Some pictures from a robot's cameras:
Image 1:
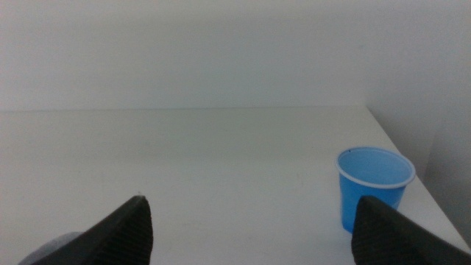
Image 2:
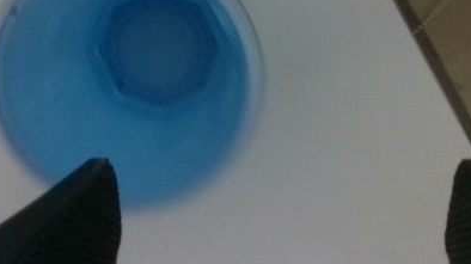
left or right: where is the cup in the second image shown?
Left
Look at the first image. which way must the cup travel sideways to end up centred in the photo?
Left
